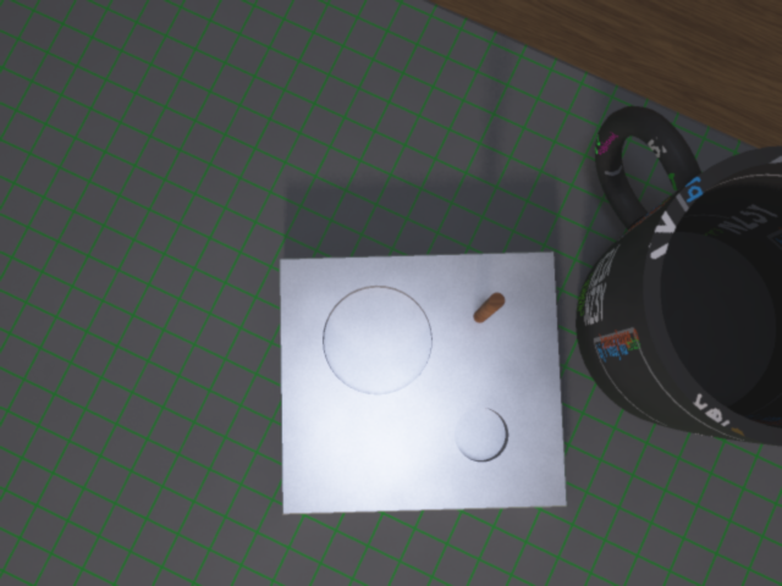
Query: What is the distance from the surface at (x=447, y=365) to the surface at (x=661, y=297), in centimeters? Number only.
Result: 9.1
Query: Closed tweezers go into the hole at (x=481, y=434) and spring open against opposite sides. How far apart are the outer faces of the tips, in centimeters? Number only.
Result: 2.1
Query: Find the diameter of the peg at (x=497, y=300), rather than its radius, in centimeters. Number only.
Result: 0.5
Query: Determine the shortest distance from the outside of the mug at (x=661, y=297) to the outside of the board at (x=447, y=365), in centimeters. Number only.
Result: 0.9
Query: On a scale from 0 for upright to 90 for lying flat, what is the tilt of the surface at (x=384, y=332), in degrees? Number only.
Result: 90
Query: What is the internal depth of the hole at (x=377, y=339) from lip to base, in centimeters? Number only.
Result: 0.7
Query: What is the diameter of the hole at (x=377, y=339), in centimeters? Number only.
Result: 4.3
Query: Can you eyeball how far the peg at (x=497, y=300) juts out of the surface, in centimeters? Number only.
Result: 5.7
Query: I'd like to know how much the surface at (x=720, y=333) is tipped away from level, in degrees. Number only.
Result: 0
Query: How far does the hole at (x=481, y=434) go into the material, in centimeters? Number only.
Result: 1.0
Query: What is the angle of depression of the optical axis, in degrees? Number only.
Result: 83
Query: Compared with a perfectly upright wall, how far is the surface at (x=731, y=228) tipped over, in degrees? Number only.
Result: 2
